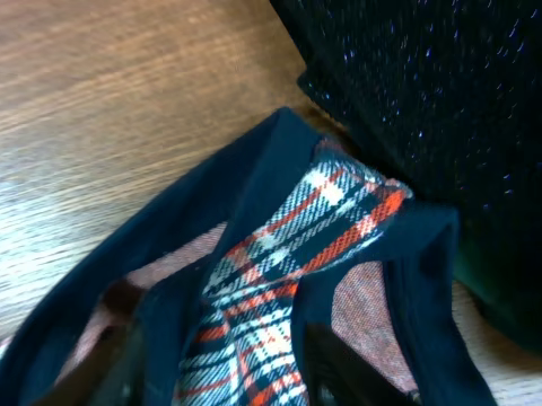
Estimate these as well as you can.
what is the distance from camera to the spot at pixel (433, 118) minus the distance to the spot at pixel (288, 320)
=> -1.1 inches
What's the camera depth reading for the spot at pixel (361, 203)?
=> 5.6 inches
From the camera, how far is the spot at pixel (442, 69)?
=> 5.0 inches
